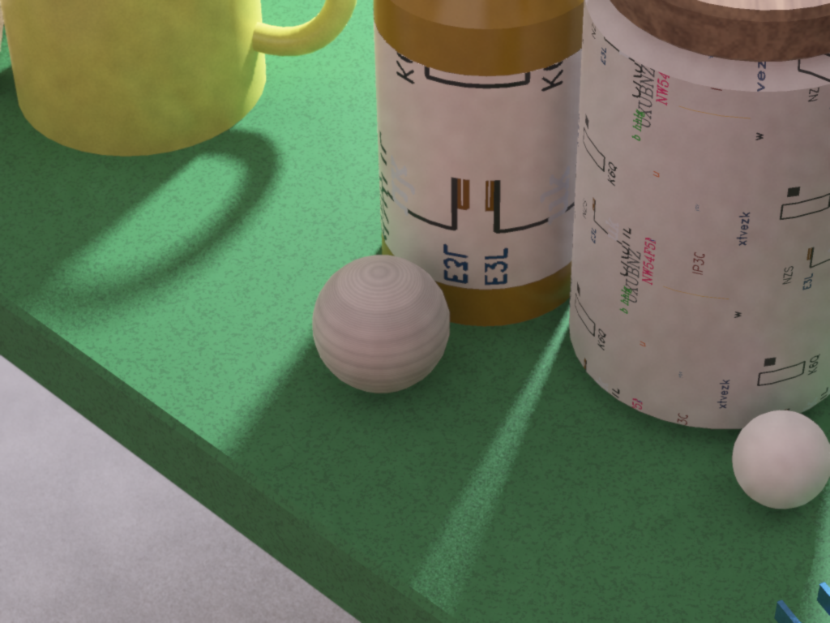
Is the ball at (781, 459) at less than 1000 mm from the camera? yes
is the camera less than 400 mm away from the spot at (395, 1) no
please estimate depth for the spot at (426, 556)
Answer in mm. 540 mm
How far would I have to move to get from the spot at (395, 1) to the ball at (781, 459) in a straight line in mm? 161 mm
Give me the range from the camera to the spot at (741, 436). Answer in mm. 544 mm
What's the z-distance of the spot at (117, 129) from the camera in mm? 667 mm
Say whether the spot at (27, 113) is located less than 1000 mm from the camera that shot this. yes
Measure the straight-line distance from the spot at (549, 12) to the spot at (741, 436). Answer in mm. 126 mm
